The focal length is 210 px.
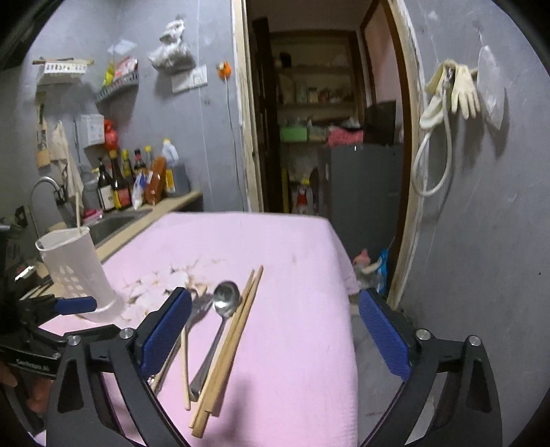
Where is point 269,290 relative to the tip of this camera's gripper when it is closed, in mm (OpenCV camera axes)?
(-6, 45, 148)

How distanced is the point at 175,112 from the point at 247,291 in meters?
0.841

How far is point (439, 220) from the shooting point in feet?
2.291

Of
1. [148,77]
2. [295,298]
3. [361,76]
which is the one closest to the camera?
[295,298]

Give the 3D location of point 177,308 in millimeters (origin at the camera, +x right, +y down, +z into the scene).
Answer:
(-45, 37, 87)

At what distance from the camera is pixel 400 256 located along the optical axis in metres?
0.914

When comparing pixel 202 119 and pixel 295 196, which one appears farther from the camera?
pixel 295 196

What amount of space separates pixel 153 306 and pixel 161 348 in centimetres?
22.6

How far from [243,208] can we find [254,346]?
29.03 inches

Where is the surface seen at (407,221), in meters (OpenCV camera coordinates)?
(0.619, -0.035, 0.832)

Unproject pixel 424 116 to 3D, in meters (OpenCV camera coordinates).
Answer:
(0.538, -0.402, 0.524)

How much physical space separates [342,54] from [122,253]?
7.484ft

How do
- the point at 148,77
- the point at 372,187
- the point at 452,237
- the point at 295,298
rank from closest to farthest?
the point at 295,298, the point at 452,237, the point at 148,77, the point at 372,187

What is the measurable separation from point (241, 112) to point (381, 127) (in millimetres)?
929

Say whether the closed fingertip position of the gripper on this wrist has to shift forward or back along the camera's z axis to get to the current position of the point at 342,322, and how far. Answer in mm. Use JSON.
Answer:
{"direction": "forward", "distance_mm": 81}

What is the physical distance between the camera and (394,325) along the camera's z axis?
70 mm

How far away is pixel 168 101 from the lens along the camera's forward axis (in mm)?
718

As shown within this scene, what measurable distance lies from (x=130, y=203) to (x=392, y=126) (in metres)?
1.406

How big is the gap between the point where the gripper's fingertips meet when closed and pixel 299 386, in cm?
10.6

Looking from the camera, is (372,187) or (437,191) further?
(372,187)

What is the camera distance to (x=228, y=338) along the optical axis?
7.89 inches

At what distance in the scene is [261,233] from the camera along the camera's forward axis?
1.416 ft

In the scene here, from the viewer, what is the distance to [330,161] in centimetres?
108.7

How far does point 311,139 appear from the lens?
1.809 meters

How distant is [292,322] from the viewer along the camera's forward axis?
0.726 feet

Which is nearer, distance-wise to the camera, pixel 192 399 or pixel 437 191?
pixel 192 399

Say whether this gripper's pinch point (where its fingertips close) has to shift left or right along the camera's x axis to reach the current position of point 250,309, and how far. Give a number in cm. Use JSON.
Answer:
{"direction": "left", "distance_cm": 2.8}
